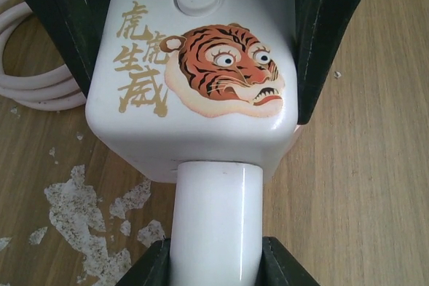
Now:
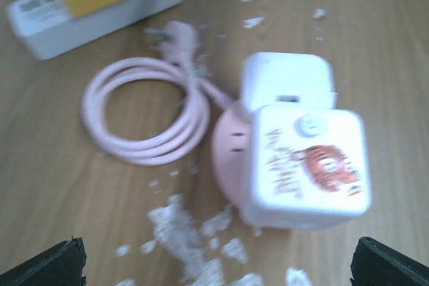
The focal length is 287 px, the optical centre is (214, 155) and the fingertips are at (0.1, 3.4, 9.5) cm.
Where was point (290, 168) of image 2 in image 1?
[154, 64]
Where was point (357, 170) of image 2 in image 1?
[277, 62]
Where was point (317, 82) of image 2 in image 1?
out of view
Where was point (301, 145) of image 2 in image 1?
[179, 28]
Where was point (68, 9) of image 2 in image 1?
out of view
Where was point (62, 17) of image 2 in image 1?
out of view
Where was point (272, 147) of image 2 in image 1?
[128, 33]
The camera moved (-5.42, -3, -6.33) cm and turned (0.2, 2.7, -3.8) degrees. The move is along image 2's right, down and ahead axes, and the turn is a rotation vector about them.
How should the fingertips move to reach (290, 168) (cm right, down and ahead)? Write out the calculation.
Same point in image 1: (154, 64)
Lens distortion: small
With the camera's turn undone = (154, 64) rotated by (-0.2, -2.7, 3.8) degrees = (146, 60)
Disparity in x = 146 - 290 = -144 px
Pixels from centre = 146 - 214 = -68 px
Depth = (focal length · move right - pixels from centre · move ahead) / disparity = (287 · (-5.42) - (-68) · (-6.33)) / (-144) = (-1555.54 - 430.44) / (-144) = -1985.98 / (-144) = 13.8 cm
Right of the camera = (x - centre x) · depth / focal length = (290 - 214) · 13.8 / 287 = 3.7 cm
Down from the camera = (y - centre y) · depth / focal length = (168 - 155) · 13.8 / 287 = 0.6 cm
From the fingertips = (right, down, depth) - fingertips = (3.7, 0.6, 13.8) - (0.1, 3.4, 9.5) = (3.6, -2.8, 4.3) cm
Would closing now pinch that exact spot? no
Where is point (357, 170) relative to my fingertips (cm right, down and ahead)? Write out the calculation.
Same point in image 1: (277, 62)
Lens distortion: small
With the camera's turn undone = (277, 62) rotated by (-0.2, -2.7, 3.8) degrees = (269, 68)
Disparity in y = 68 - 170 = -102 px
Pixels from centre = 68 - 155 = -87 px
Depth = (focal length · move down - pixels from centre · move ahead) / disparity = (287 · (-3) - (-87) · (-6.33)) / (-102) = (-861 - 550.71) / (-102) = -1411.71 / (-102) = 13.8 cm
Right of the camera = (x - centre x) · depth / focal length = (357 - 214) · 13.8 / 287 = 6.9 cm
Down from the camera = (y - centre y) · depth / focal length = (170 - 155) · 13.8 / 287 = 0.7 cm
From the fingertips = (right, down, depth) - fingertips = (6.9, 0.7, 13.8) - (0.1, 3.4, 9.5) = (6.8, -2.7, 4.3) cm
Would closing now pinch that exact spot? no
